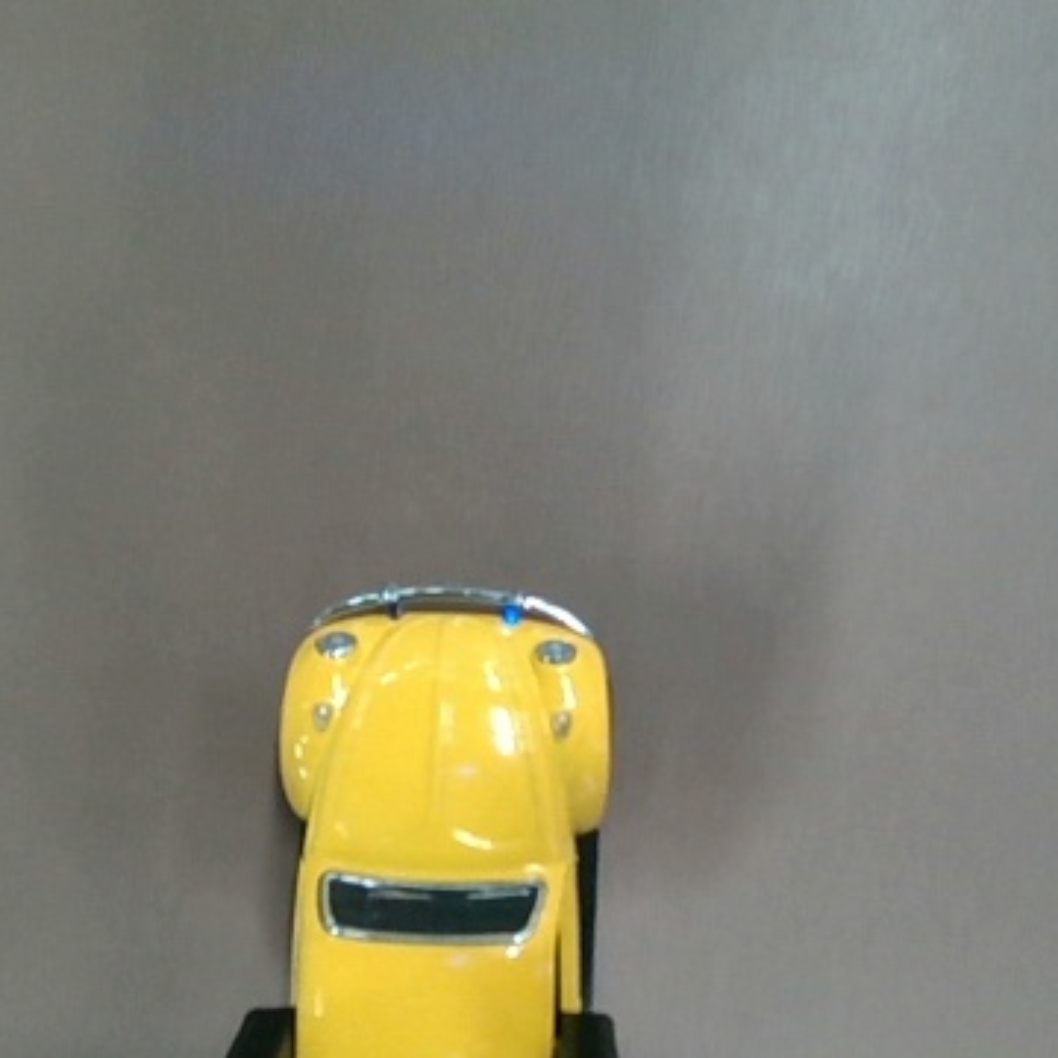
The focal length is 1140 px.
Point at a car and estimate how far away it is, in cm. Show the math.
Location: (448, 727)
Edges: (292, 956), (589, 956)
Apparent size = 589 - 292 = 297 px
True size: about 3.8 cm
Depth = focal length * true size / apparent size = 1140 * 3.8 / 297 = 14.6 cm
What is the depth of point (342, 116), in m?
0.166
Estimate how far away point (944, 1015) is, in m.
0.175
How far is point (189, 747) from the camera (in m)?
0.174
